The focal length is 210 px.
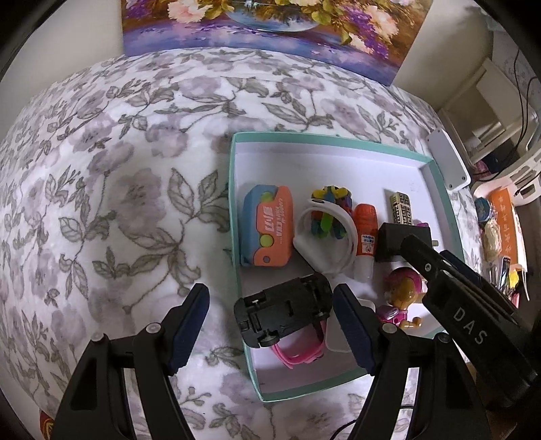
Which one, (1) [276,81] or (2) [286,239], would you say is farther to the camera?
(1) [276,81]

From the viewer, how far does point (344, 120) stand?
0.247 metres

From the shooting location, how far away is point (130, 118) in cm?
19.6

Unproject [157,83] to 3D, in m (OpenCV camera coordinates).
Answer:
(-0.169, -0.226, 0.220)

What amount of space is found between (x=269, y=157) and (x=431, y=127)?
40.8 cm

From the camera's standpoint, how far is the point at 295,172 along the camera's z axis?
0.204m

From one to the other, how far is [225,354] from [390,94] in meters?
0.513

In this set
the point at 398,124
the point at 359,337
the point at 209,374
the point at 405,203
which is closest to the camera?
the point at 359,337

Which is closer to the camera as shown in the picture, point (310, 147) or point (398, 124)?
point (310, 147)

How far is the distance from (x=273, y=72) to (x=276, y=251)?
0.928 ft

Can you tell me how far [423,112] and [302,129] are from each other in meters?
0.373

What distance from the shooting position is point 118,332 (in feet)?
0.444

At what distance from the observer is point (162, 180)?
182mm

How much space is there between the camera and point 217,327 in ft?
0.510

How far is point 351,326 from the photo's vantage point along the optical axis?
0.082m

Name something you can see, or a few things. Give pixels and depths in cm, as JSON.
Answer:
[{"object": "black toy car", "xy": [284, 310], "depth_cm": 12.3}, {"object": "teal tray", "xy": [443, 200], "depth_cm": 22.0}, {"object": "pink watch", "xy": [299, 352], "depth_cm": 15.6}]

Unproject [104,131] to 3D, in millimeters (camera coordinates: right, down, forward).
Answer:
(-219, -134, 186)

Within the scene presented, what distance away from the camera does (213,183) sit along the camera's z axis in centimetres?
19.0
